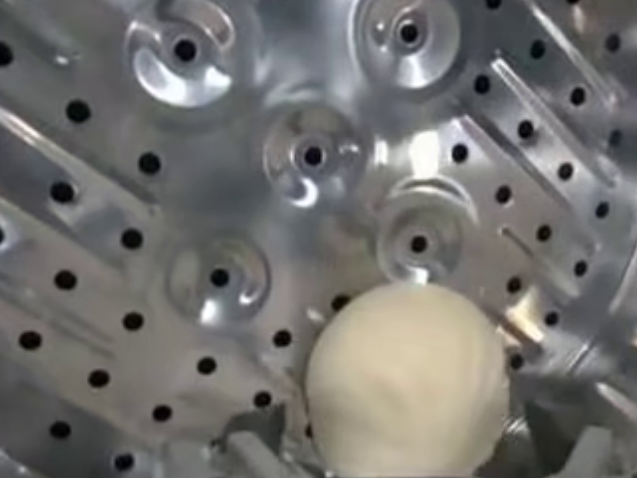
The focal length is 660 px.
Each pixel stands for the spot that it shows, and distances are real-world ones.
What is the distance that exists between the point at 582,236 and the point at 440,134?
2.73 inches

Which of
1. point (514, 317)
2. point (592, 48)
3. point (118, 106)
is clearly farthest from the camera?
point (514, 317)

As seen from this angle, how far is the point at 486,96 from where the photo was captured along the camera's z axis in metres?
0.226

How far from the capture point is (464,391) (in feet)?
0.748

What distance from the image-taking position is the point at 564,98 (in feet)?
0.760

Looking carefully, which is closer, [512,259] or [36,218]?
[36,218]

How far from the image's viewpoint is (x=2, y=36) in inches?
7.49

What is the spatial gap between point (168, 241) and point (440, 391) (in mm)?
106

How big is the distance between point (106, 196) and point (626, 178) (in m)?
0.183

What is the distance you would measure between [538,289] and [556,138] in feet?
0.190

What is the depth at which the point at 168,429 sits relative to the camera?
248 millimetres

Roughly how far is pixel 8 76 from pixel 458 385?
0.171 meters

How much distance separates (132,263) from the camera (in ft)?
0.700

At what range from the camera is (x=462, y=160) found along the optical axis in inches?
9.04

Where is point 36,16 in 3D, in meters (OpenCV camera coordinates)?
(-0.077, -0.061, 0.191)

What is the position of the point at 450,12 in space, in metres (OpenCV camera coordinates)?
(0.044, -0.074, 0.216)

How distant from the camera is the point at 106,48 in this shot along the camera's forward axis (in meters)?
0.197

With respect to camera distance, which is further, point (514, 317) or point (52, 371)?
point (514, 317)

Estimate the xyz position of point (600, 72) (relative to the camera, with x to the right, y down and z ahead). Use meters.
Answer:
(0.102, -0.060, 0.231)

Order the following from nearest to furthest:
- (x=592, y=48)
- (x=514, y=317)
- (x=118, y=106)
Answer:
(x=118, y=106), (x=592, y=48), (x=514, y=317)

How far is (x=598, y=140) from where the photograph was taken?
23.6 centimetres

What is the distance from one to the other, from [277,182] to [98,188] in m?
0.054

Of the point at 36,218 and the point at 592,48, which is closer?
the point at 36,218
